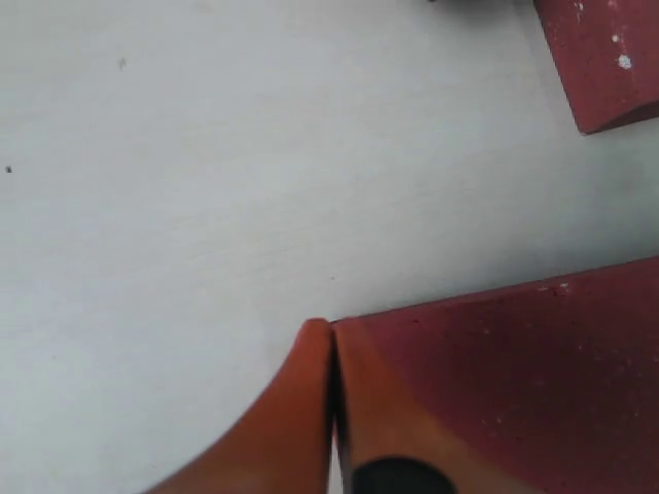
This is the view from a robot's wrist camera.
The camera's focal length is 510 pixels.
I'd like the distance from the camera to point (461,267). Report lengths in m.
0.277

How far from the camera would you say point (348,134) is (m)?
0.278

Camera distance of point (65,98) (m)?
0.257

